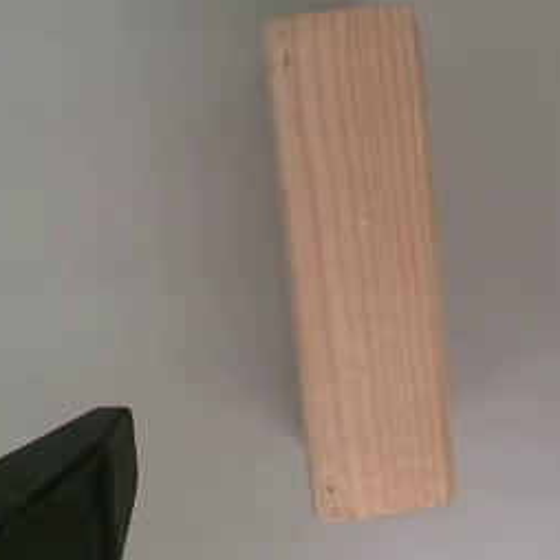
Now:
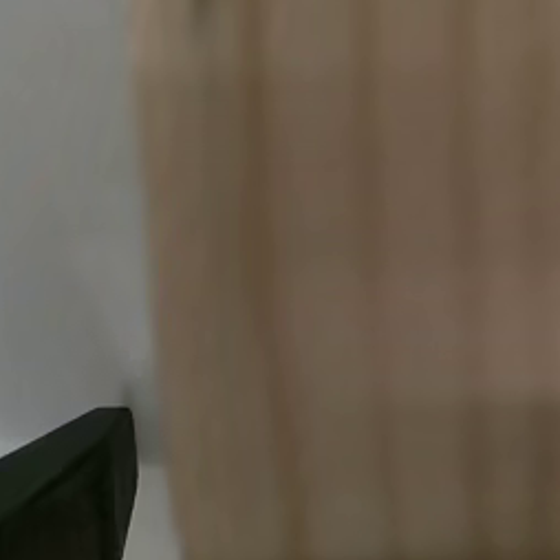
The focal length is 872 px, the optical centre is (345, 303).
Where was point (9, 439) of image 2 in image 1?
[153, 285]
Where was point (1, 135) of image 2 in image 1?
[149, 141]
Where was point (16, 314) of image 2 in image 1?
[156, 223]
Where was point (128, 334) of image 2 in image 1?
[209, 228]
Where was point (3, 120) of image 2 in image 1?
[150, 134]
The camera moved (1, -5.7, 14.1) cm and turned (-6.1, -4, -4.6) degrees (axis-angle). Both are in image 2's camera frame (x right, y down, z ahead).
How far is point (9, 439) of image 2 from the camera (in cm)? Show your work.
In image 1: (153, 285)
Lens distortion: small
Without the rotation = (153, 285) rotated by (6.1, 4, 4.6) degrees = (220, 180)
Parallax in y = 180 − 439 = -259 px
Pixels from centre = 180 − 303 = -123 px
Depth = (focal length × move down − pixels from centre × move ahead) / parallax = (872 × (-5.7) − (-123) × 14.1) / (-259) = (-4970.4 − (-1734.3)) / (-259) = -3236.1 / (-259) = 12.5 cm
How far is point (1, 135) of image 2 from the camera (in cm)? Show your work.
In image 1: (149, 141)
Lens distortion: small
Without the rotation = (149, 141) rotated by (6.1, 4, 4.6) degrees = (225, 32)
Parallax in x = 225 − 1 = 224 px
Pixels from centre = 225 − 345 = -120 px
Depth = (focal length × move right − pixels from centre × move ahead) / parallax = (872 × 1 − (-120) × 14.1) / 224 = (872 − (-1692)) / 224 = 2564 / 224 = 11.4 cm
